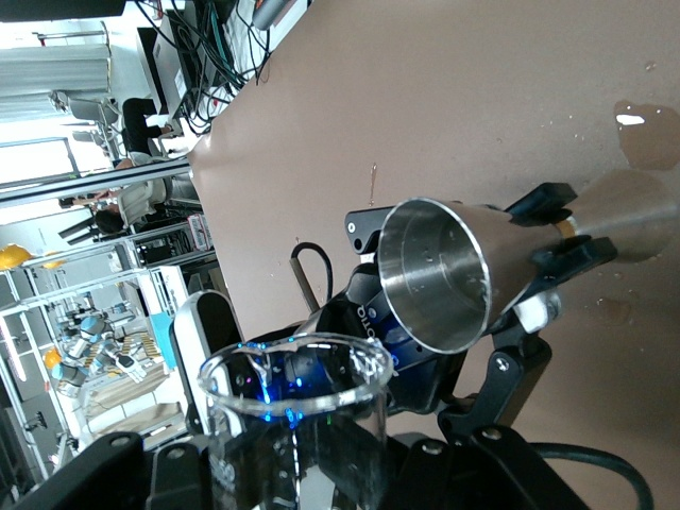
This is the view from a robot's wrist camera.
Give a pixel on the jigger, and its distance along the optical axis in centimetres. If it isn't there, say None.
(452, 274), 17.5 cm
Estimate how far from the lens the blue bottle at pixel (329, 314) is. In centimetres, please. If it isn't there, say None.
None
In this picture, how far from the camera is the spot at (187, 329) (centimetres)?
About 25.1 cm.
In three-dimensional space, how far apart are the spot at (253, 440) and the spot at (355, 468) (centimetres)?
About 2.6 cm.
